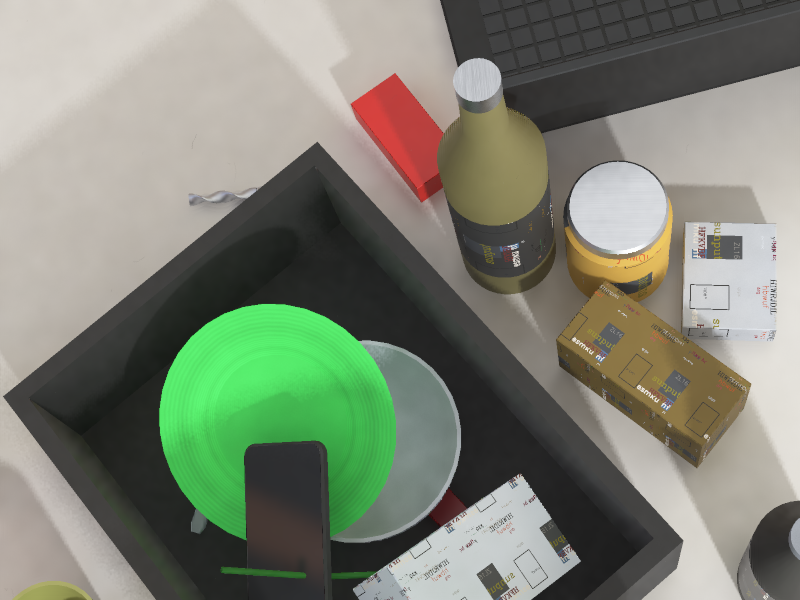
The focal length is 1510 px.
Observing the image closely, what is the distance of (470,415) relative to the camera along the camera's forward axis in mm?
1182

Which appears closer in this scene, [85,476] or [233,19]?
[85,476]

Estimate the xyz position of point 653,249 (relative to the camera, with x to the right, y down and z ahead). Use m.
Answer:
(0.185, -0.037, 1.105)

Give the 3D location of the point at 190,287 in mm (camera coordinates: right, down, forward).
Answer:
(-159, -10, 1153)

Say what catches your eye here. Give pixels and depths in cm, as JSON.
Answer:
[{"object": "plate", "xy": [275, 401], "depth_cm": 110.5}, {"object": "box", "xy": [652, 373], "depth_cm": 110.2}]

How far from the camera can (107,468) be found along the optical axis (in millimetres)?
1208

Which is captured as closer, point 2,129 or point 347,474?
point 347,474

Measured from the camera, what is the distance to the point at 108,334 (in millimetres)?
1120

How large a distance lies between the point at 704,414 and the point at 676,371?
0.123ft

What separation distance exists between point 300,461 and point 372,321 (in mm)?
192

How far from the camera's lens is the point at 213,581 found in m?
1.17

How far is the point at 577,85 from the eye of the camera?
3.609 ft

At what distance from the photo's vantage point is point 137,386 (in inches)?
48.09

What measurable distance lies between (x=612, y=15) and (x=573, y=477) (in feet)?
1.29

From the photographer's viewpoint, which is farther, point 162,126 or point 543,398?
point 162,126

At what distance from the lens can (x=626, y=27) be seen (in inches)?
49.68

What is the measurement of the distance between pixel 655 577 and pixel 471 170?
0.32 meters

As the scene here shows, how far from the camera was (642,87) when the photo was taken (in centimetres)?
116.8
